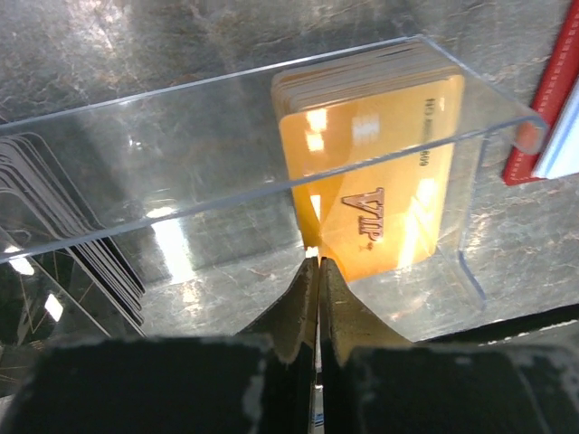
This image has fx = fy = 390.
> In a straight line, how far is the orange-gold card near (370, 210) from the fingertips? A rough figure will do.
0.03 m
